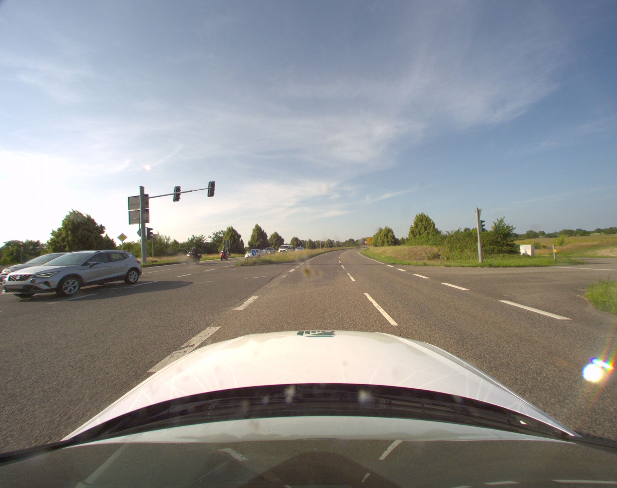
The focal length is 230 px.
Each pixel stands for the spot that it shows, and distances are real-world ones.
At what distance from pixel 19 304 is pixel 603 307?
15376 mm

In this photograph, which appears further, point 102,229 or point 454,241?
point 102,229

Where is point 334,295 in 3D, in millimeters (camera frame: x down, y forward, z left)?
(1634, 7255, -669)

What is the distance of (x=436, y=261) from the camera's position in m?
20.6

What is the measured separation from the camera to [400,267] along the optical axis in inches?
666

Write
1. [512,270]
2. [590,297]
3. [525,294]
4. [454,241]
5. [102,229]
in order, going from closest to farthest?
[590,297] → [525,294] → [512,270] → [454,241] → [102,229]

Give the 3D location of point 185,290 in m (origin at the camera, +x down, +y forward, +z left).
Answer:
(1.77, 8.75, 4.83)

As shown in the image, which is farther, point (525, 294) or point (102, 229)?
point (102, 229)

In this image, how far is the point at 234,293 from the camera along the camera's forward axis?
7861 mm

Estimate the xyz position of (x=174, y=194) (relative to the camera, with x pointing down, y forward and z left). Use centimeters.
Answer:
(-430, 2101, 1259)

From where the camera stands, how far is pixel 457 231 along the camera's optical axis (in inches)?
931

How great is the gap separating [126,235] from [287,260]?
15.6 meters

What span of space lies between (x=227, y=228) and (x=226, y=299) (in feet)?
190

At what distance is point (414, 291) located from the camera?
308 inches

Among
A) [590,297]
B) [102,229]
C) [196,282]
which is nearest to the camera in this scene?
[590,297]

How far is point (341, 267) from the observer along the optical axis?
57.0 ft

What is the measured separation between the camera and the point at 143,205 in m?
21.6

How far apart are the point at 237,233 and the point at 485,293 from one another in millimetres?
59395

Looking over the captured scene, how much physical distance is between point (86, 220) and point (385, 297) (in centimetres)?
4217

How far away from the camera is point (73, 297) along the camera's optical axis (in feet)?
25.2

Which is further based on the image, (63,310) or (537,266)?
(537,266)

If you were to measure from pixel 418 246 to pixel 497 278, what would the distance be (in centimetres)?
1607

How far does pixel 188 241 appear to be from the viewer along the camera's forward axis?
66.7m
